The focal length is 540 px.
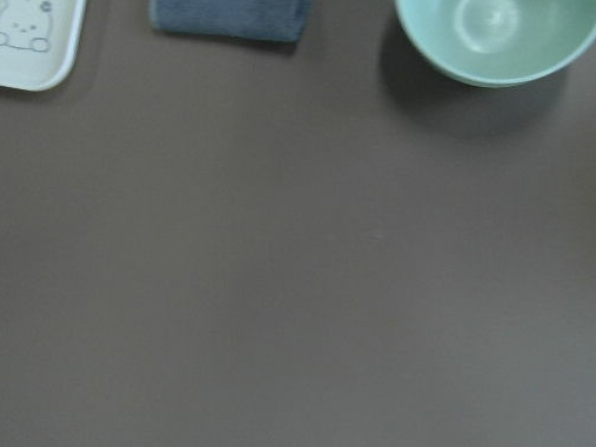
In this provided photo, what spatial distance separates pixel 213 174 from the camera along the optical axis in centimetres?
43.1

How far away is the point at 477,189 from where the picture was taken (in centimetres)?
39.1

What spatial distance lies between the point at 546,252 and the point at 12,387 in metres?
0.432

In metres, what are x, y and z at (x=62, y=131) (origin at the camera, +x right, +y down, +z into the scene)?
(-0.195, -0.077, 0.460)

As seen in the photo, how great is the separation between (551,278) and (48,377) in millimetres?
397

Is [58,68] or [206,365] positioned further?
[58,68]

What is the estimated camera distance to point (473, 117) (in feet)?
1.299

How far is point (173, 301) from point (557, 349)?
0.286m

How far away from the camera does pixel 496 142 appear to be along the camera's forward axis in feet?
1.284

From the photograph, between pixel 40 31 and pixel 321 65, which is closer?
pixel 321 65

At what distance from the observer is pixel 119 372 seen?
0.434 metres

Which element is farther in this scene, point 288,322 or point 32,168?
point 32,168

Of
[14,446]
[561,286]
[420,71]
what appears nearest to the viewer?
[561,286]

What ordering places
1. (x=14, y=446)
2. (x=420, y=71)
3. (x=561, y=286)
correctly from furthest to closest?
(x=14, y=446) → (x=420, y=71) → (x=561, y=286)

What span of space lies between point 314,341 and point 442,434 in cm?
11.2

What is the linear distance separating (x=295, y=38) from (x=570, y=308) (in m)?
0.282

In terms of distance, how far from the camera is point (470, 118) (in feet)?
1.300

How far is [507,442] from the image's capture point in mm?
375

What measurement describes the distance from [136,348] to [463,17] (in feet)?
1.162

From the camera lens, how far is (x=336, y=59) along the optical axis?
41.9cm

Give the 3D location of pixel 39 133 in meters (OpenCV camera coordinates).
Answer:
(-0.217, -0.075, 0.463)

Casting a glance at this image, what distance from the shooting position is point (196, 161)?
0.435 m

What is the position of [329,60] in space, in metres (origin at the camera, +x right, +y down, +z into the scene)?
(0.025, -0.125, 0.420)
